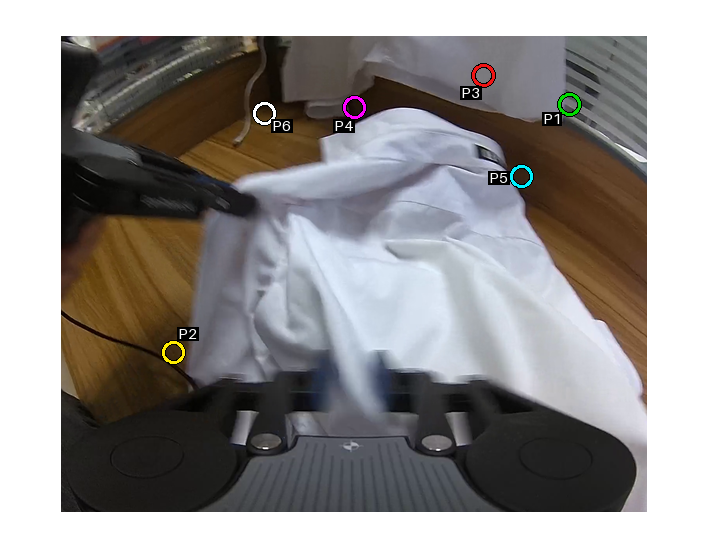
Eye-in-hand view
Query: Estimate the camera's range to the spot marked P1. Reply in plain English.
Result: 240 mm.
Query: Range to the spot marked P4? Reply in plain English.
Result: Its depth is about 454 mm.
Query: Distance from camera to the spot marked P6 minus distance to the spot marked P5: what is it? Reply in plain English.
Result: Looks like 154 mm.
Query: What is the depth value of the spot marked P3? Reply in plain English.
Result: It's roughly 260 mm from the lens.
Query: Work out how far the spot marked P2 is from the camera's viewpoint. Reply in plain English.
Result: The camera is 242 mm from the spot marked P2.
